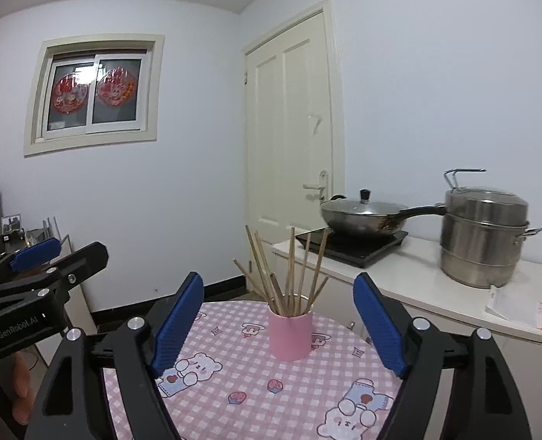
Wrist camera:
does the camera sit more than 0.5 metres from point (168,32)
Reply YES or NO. YES
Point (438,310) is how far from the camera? Close to 39.2 centimetres.
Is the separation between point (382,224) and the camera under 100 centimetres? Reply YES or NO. YES
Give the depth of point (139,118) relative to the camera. Somewhere near 143.1 centimetres.
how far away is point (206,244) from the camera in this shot Around 182.2 centimetres.
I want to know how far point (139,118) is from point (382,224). About 167.7 centimetres.
